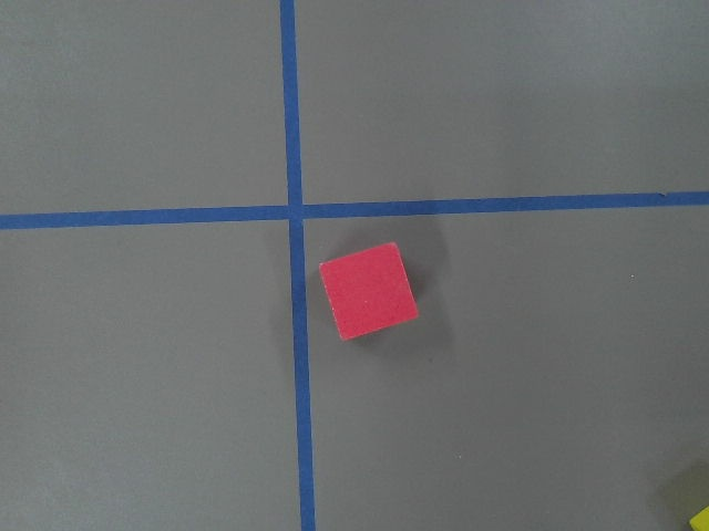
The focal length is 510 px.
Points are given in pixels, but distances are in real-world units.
Operator: Give an estimate of the distance between pixel (x=582, y=413) and pixel (x=28, y=426).
Robot: Around 38.6 centimeters.
Operator: I'd like the distance from the camera to pixel (x=473, y=395).
Robot: Around 36.5 centimeters.
Operator: Estimate the distance from the camera to pixel (x=102, y=408).
Robot: Around 35.1 centimeters.
Operator: Tell me the distance between the camera and pixel (x=28, y=426).
Robot: Roughly 34.9 centimeters.
Operator: What distance is pixel (x=13, y=121) from the camera at?
Robot: It's 34.7 centimeters away.
Operator: How far away does pixel (x=207, y=398) sit from the point where this was shot?
Robot: The camera is 35.5 centimeters from pixel (x=207, y=398).
Operator: Can you tell how far pixel (x=492, y=409) is from the camera?
Robot: 36.6 centimeters or so.
